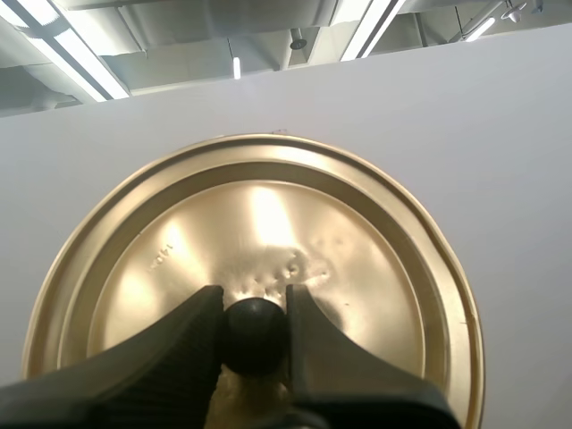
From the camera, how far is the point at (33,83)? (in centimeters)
around 266.5 cm
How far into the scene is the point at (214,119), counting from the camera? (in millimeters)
around 352 mm
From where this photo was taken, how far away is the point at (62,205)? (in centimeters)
around 31.6 cm
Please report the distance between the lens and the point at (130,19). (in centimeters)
around 225.2 cm
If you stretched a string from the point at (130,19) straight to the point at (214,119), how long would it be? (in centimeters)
around 244.3 cm
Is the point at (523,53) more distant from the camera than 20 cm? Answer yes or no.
yes
